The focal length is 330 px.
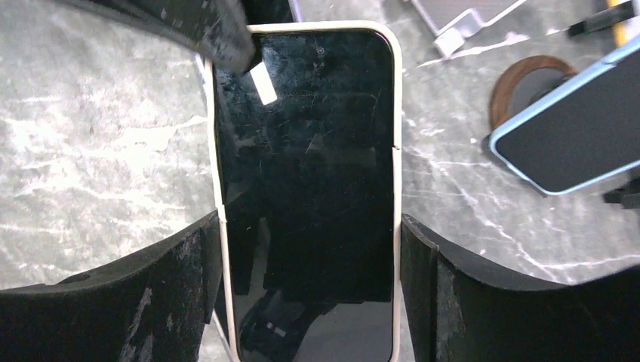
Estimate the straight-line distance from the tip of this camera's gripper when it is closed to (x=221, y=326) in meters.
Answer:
0.135

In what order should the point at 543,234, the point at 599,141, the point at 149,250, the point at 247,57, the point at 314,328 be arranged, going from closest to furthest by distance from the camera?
the point at 149,250, the point at 247,57, the point at 314,328, the point at 599,141, the point at 543,234

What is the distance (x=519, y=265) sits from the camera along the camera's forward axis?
280 millimetres

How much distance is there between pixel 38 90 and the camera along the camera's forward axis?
210mm

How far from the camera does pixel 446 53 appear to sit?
9.53 inches

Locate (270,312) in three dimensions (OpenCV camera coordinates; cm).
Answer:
(-2.3, 5.6, 13.7)

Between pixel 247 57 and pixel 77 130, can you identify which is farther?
pixel 77 130

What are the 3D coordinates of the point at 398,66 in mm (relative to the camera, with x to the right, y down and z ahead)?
(27, -41, 119)

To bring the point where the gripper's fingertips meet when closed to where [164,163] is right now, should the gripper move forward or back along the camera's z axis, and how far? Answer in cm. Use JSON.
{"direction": "forward", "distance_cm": 7.7}

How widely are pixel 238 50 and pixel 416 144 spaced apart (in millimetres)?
178

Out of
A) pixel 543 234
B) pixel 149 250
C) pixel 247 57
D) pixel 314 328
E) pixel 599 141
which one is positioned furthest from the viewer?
pixel 543 234

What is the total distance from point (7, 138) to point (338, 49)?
9.00 inches

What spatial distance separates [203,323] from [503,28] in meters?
0.298

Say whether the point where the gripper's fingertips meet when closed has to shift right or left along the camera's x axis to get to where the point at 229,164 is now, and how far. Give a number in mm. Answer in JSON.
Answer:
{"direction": "left", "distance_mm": 32}

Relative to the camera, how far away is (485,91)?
0.871 ft

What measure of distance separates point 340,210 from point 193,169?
14.2 cm

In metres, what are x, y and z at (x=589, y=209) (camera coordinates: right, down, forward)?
(0.235, 0.027, 0.290)

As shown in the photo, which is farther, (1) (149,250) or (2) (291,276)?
(2) (291,276)

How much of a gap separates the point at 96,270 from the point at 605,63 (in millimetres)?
256

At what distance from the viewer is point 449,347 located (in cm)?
8.3

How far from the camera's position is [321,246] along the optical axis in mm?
131

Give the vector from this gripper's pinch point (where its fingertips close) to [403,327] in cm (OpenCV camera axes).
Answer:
(6.8, 10.0, 11.2)

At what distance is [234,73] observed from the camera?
12.2cm

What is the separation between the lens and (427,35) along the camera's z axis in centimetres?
25.4

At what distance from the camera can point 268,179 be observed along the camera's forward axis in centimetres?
12.8

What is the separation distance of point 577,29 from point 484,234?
18.4 cm

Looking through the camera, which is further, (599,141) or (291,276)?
(599,141)
